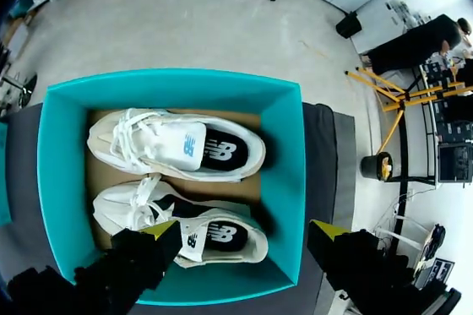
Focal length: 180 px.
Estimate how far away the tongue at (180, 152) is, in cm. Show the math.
Actual size ≈ 5.7 cm
Edge pixels: (180, 123), (180, 169)
Size in pixels = 169 - 123 = 46 px
Distance from the camera = focal length × actual size / size in pixels = 180 × 5.7 / 46 = 22.3 cm
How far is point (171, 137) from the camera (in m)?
0.205
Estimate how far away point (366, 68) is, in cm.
157.9
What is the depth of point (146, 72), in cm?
16.1
